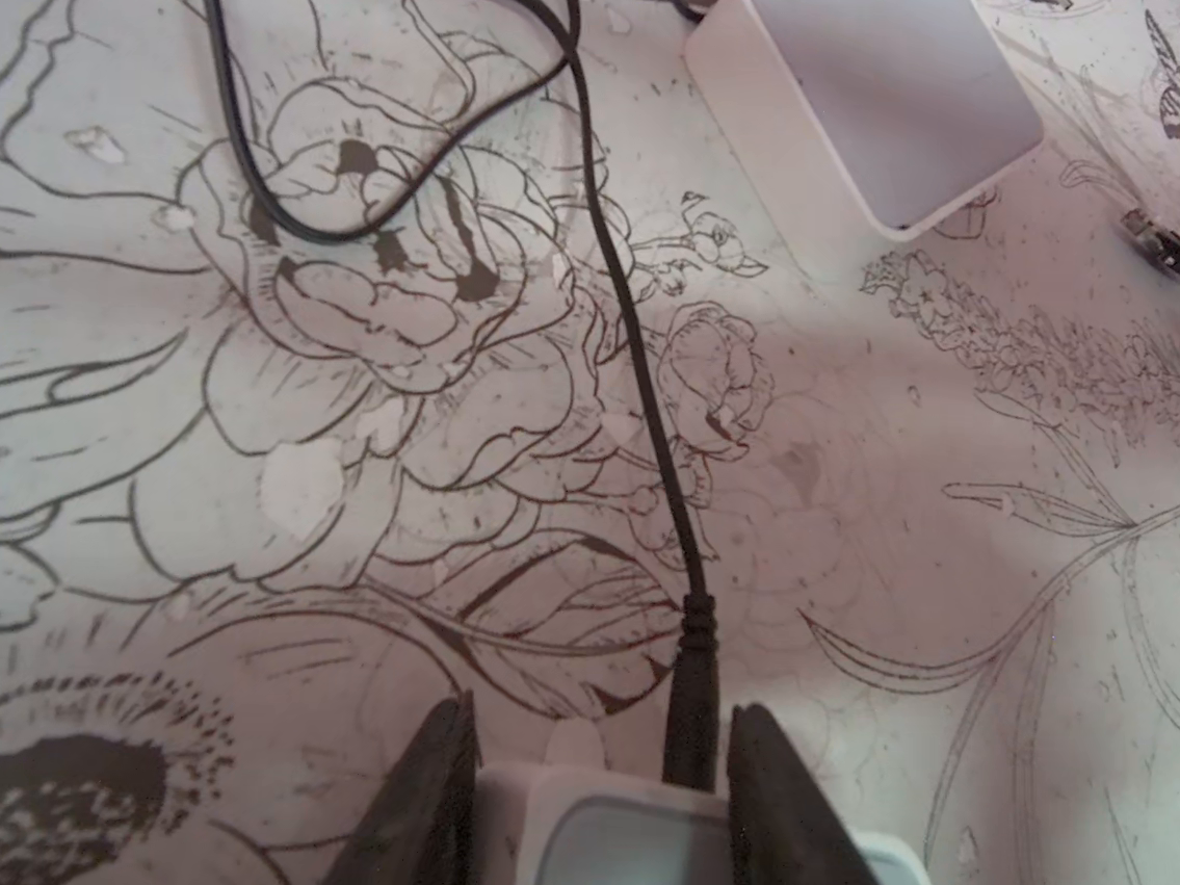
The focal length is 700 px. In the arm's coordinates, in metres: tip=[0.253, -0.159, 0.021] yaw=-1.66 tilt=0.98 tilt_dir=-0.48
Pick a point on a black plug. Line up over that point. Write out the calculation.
Black plug: at (691, 680)
Spot straight below the gripper: (594, 753)
Offset right in the image ~ 0.020 m
Offset up in the image ~ 0.008 m
Image right, in the arm's axes = (cos(yaw), sin(yaw)) = (cos(-1.66), sin(-1.66)) = (-0.089, -0.996)
Image up, in the arm's axes = (-sin(yaw), cos(yaw)) = (0.996, -0.089)
Move = offset right * image right + offset up * image up = 0.020 * (-0.089, -0.996) + 0.008 * (0.996, -0.089) = (0.006, -0.021) m
Goal = tip + move = (0.253, -0.159) + (0.006, -0.021) = (0.259, -0.180) m
Distance to move = sqrt(0.006**2 + (-0.021)**2) = 0.022 m
Lined up before the move (within 0.02 m)? 0.022 >= 0.02, so no
